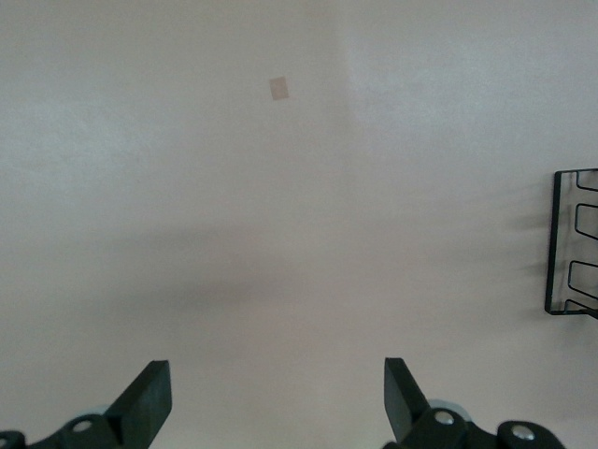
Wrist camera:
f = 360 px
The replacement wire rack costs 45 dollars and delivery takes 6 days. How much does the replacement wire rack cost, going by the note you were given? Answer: 45 dollars
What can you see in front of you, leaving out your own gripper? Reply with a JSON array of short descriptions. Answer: ["black wire rack", "small beige square", "pale plain surface"]
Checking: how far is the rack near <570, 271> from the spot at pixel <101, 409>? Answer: approximately 31.9 inches
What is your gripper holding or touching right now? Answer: Nothing; it's empty.
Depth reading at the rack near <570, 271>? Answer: approximately 22.2 inches
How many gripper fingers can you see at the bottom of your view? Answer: There are two gripper fingers in view.
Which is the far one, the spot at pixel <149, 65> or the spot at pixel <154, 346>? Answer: the spot at pixel <154, 346>
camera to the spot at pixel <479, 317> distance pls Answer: approximately 22.9 inches
